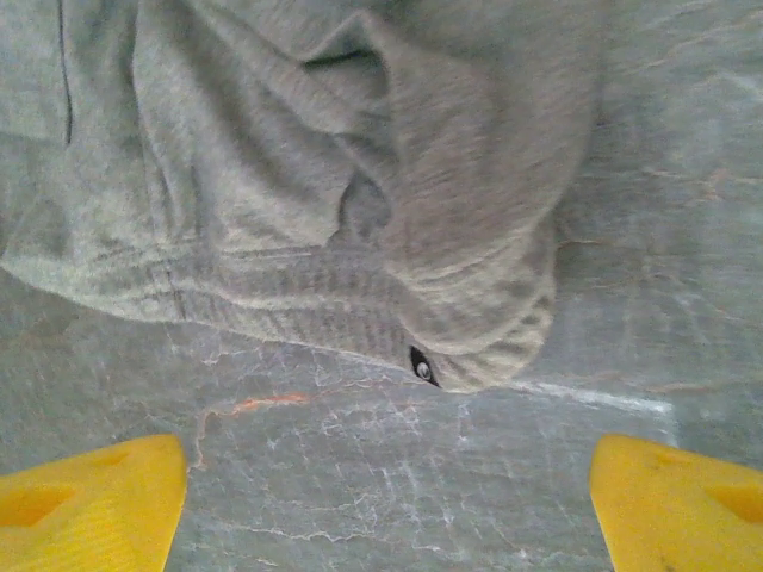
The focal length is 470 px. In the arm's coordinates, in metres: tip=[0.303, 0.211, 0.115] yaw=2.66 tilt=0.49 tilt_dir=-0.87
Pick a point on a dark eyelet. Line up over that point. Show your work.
Dark eyelet: at (422, 370)
Where the gripper would land: (467, 354)
Gap right in the image ~ -0.021 m
Gap up in the image ~ -0.018 m
Image right, in the arm's axes = (cos(yaw), sin(yaw)) = (cos(2.66), sin(2.66)) = (-0.886, 0.463)
Image up, in the arm's axes = (-sin(yaw), cos(yaw)) = (-0.463, -0.886)
Move = gap right * image right + gap up * image up = -0.021 * (-0.886, 0.463) + (-0.018) * (-0.463, -0.886) = (0.027, 0.006) m
Goal = tip + move = (0.303, 0.211) + (0.027, 0.006) = (0.330, 0.217) m
Distance to move = sqrt(0.027**2 + 0.006**2) = 0.028 m
Lined up to begin with (within 0.02 m)? 0.028 >= 0.02, so no
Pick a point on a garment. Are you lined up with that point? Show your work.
Garment: at (337, 175)
Where the gripper would land: (467, 354)
Gap right in the image ~ -0.061 m
Gap up in the image ~ 0.049 m
Image right, in the arm's axes = (cos(yaw), sin(yaw)) = (cos(2.66), sin(2.66)) = (-0.886, 0.463)
Image up, in the arm's axes = (-sin(yaw), cos(yaw)) = (-0.463, -0.886)
Move = gap right * image right + gap up * image up = -0.061 * (-0.886, 0.463) + 0.049 * (-0.463, -0.886) = (0.031, -0.072) m
Goal = tip + move = (0.303, 0.211) + (0.031, -0.072) = (0.334, 0.139) m
Distance to move = sqrt(0.031**2 + (-0.072)**2) = 0.078 m
Lined up (within 0.02 m)? 0.078 >= 0.02, so no
